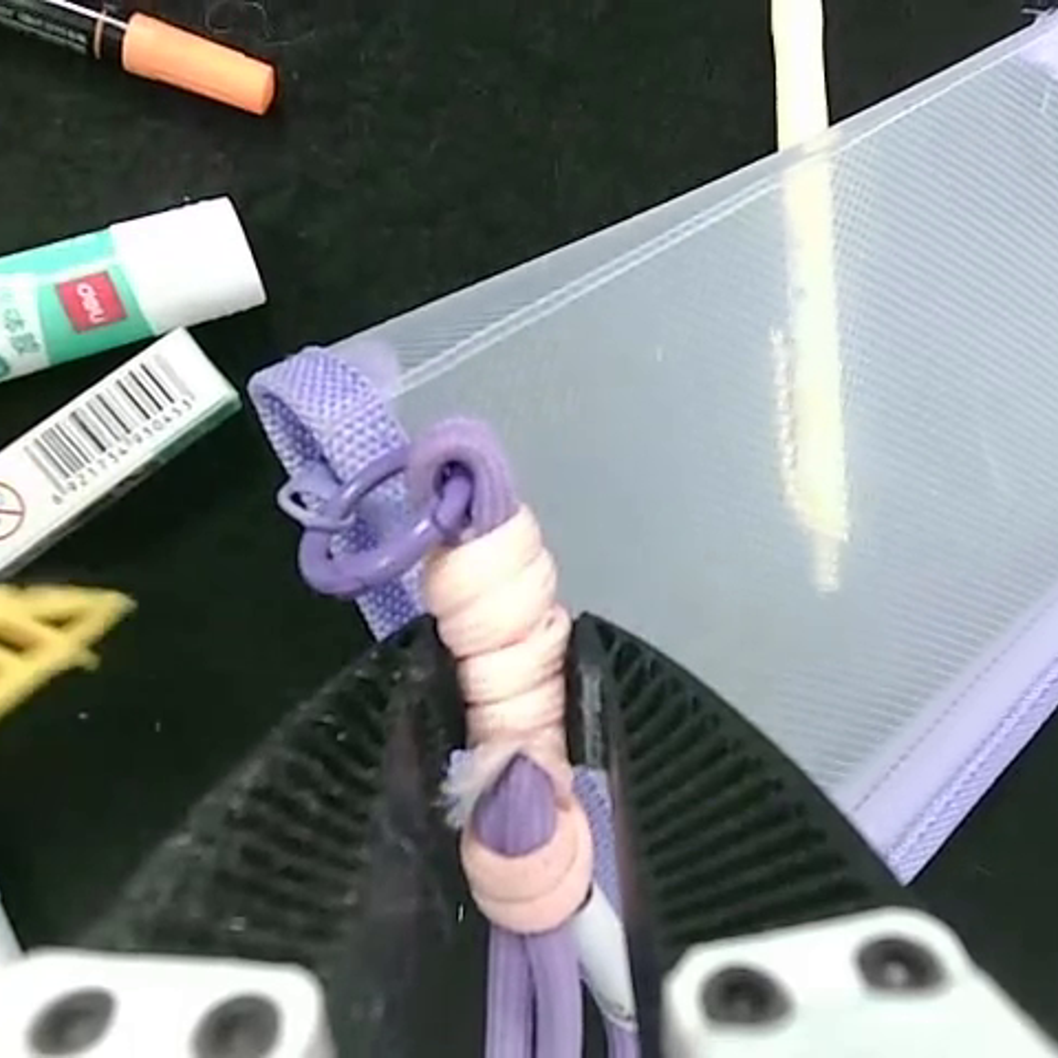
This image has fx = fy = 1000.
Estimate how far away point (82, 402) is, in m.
0.172
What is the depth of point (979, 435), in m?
0.236
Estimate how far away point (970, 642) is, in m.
0.232
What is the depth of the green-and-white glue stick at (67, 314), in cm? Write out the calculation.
Real span ≈ 1.9 cm
Endpoints: (47, 246), (81, 358)
Apparent span = √((81 - 47)² + (358 - 246)²) = 117 px
Distance = focal length × real span / apparent span = 1000 × 1.9 / 117 = 16.2 cm
